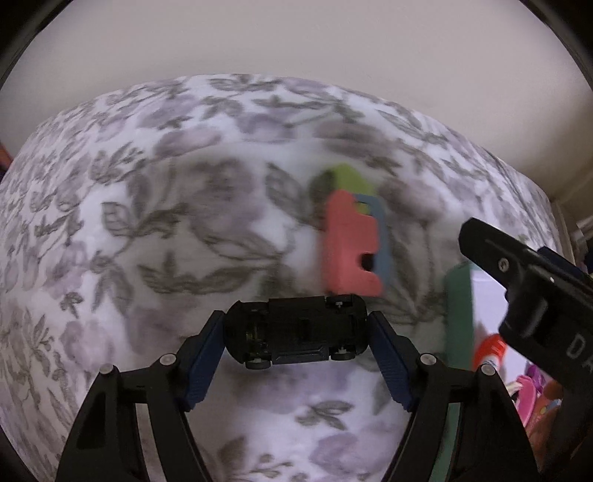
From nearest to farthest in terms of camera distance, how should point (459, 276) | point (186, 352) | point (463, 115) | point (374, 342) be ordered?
point (186, 352)
point (374, 342)
point (459, 276)
point (463, 115)

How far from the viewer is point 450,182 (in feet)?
0.608

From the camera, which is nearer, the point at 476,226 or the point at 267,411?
the point at 476,226

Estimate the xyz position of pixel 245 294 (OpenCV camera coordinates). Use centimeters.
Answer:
(-3.0, 2.4, 13.5)

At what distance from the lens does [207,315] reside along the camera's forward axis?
5.04 inches

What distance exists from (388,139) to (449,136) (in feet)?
0.376

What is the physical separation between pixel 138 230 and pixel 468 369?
24.8 cm

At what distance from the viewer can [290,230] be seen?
0.496 feet

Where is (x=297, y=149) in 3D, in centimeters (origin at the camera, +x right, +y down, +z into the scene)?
(0.2, -8.8, 17.7)

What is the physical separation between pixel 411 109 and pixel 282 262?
266mm

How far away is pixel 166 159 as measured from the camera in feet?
0.543

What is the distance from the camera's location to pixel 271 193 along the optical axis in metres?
0.160

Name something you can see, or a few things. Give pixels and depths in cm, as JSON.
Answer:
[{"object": "floral bedspread", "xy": [148, 223], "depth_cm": 14.4}, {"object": "small black toy car", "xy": [297, 336], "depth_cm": 10.5}]

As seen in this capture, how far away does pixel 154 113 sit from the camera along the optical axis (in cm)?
19.0

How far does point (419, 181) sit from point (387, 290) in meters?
0.110

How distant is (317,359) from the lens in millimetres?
105

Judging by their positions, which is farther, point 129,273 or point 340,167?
point 340,167

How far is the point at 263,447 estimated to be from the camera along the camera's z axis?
0.334ft
